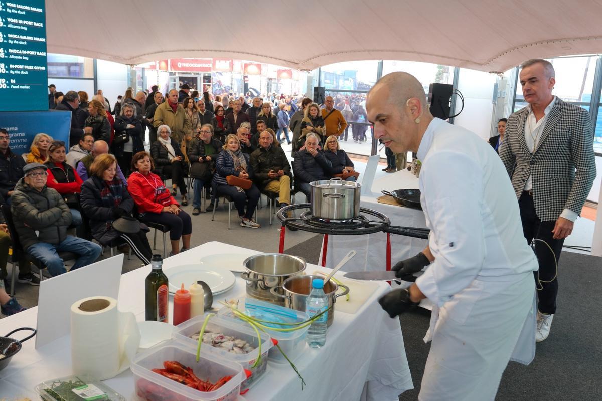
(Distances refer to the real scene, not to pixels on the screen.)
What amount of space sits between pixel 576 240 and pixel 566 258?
1.05 m

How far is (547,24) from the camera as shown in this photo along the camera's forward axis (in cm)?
723

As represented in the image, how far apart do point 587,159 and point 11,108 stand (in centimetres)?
522

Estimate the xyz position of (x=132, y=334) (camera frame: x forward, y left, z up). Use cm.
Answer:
(126, 45, -35)

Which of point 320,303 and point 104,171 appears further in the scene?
point 104,171

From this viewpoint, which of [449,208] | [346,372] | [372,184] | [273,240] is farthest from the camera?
[273,240]

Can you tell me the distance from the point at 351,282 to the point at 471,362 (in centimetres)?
53

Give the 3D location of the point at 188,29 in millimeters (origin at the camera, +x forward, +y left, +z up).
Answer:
(11469, 2701, 4126)

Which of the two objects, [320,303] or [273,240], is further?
[273,240]

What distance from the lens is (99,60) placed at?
49.7 feet

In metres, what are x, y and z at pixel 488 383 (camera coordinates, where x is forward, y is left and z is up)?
(1.58, -0.62, -0.61)

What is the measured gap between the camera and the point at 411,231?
221 centimetres

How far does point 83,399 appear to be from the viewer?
1.06 meters

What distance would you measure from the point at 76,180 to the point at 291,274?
3.55 metres

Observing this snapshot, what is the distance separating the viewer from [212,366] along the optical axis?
1157mm

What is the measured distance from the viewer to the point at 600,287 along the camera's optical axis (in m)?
4.08

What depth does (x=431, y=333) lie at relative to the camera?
228 cm

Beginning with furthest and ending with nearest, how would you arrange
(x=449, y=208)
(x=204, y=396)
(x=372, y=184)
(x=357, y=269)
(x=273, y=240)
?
1. (x=273, y=240)
2. (x=372, y=184)
3. (x=357, y=269)
4. (x=449, y=208)
5. (x=204, y=396)

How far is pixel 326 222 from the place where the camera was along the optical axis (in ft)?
7.00

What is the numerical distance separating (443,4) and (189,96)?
4794 mm

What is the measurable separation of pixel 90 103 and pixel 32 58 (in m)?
1.67

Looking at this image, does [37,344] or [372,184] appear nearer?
[37,344]

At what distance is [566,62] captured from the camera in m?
8.62
